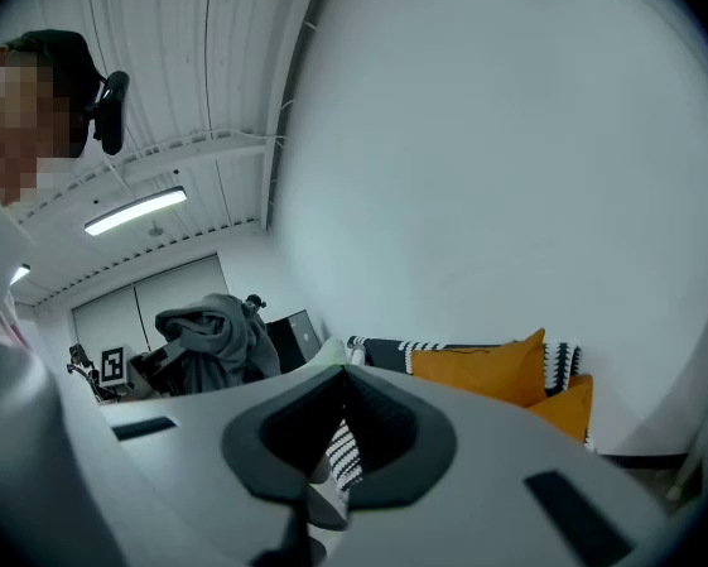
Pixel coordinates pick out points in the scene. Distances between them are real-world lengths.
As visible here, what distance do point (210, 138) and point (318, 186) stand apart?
3.841 ft

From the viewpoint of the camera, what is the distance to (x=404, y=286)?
2.972 feet

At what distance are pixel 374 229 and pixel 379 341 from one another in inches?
26.79

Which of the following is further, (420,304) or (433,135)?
(420,304)

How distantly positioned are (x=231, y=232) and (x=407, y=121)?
9.528 feet

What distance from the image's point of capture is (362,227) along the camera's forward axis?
1.013m

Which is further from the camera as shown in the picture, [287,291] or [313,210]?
[287,291]

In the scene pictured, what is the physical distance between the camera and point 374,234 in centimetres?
95.7

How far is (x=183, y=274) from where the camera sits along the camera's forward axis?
2.294 m

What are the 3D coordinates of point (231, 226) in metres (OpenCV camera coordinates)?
(-1.906, -0.866, 2.585)

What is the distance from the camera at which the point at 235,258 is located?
8.314 ft

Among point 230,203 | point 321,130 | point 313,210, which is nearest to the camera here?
point 321,130

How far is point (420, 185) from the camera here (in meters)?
0.641

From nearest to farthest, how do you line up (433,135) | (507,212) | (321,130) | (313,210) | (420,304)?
1. (507,212)
2. (433,135)
3. (420,304)
4. (321,130)
5. (313,210)

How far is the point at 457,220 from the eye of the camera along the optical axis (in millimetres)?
583

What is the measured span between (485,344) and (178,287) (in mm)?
3477

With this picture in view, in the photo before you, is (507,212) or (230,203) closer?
(507,212)

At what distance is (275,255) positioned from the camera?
2.758 metres

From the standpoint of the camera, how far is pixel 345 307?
1499mm

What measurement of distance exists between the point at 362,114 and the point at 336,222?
658 mm

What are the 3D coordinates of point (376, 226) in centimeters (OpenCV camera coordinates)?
(11.4, -28.3, 92.4)

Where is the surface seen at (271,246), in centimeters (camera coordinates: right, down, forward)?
(-126.5, -55.7, 276.9)

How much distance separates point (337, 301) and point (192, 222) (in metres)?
2.298
